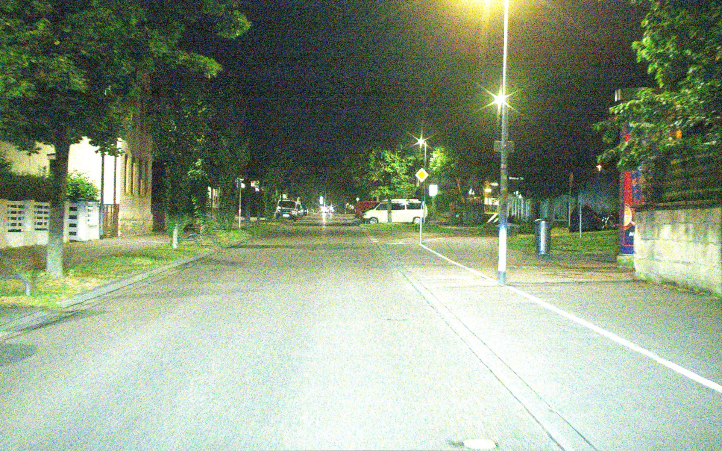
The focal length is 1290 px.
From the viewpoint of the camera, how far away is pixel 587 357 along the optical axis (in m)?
12.8

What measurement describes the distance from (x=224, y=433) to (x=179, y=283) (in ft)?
55.8

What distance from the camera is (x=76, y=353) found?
1343cm

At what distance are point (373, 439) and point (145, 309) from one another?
1124 centimetres

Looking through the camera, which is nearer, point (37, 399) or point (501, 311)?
point (37, 399)

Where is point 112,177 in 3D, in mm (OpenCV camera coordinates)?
(-10239, -1770, 53532)

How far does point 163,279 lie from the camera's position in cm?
2712

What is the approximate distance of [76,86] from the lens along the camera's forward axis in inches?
771

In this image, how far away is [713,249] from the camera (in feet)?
68.2

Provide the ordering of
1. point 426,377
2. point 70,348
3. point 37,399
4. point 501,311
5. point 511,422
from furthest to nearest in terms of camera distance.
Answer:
1. point 501,311
2. point 70,348
3. point 426,377
4. point 37,399
5. point 511,422

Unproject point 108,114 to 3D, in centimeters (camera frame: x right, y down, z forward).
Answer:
(-425, -180, 2191)

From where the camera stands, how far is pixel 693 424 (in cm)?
894

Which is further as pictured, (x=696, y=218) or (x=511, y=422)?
(x=696, y=218)

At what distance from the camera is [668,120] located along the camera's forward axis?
24.6 metres

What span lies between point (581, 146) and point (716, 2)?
53645 mm

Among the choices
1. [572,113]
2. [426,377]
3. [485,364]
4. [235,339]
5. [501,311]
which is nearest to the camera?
[426,377]

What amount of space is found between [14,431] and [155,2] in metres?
15.8

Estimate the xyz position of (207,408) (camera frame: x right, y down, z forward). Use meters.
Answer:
(-1.15, 1.43, 9.84)

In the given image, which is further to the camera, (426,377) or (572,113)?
(572,113)

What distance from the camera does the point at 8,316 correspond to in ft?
56.6

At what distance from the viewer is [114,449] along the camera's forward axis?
817 cm

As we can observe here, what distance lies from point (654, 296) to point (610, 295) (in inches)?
27.7

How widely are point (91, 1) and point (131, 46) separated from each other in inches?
61.3
